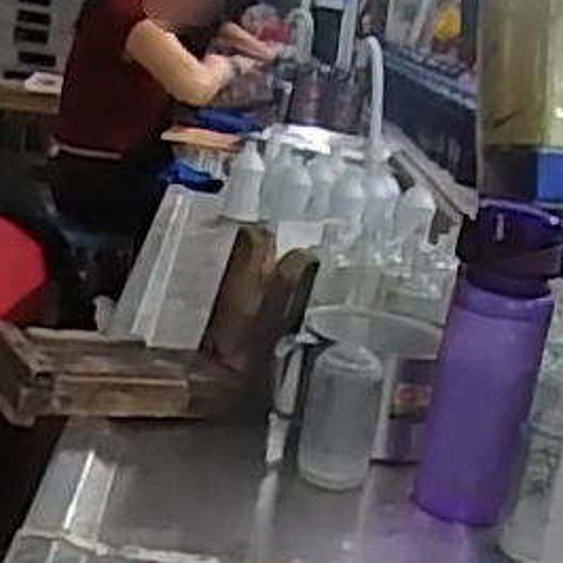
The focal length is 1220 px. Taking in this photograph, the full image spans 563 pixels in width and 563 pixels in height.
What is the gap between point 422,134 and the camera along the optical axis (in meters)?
2.939

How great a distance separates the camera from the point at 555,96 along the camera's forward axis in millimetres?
623

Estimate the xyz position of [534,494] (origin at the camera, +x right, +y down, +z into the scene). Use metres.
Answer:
(0.177, 0.149, 0.849)

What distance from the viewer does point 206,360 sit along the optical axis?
1.071m

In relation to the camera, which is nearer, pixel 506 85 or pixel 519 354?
pixel 506 85

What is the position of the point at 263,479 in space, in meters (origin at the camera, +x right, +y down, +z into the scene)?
(-0.013, 0.148, 0.922)

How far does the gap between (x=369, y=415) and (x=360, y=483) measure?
5.3 cm

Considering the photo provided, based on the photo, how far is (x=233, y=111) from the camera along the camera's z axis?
281.5cm

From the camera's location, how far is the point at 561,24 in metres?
0.622

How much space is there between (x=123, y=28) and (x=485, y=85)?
80.53 inches

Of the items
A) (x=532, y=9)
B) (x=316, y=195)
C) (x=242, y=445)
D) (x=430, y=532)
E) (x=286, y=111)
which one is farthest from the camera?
(x=286, y=111)

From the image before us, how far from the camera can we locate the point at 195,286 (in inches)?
57.77

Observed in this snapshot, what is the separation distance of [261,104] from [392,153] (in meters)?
0.329

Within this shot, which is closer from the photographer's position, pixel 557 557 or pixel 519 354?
pixel 557 557

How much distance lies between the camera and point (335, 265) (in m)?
1.254

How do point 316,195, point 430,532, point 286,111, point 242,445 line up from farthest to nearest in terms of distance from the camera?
point 286,111 → point 316,195 → point 242,445 → point 430,532

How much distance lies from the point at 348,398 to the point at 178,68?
186.4 centimetres

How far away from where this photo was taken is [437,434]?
3.085ft

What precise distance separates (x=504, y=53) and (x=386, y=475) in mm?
417

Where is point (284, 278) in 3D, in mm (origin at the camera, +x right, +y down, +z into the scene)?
(3, -3, 1030)

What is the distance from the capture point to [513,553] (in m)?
0.824

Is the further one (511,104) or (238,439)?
(238,439)

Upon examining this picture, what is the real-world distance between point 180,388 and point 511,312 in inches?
11.06
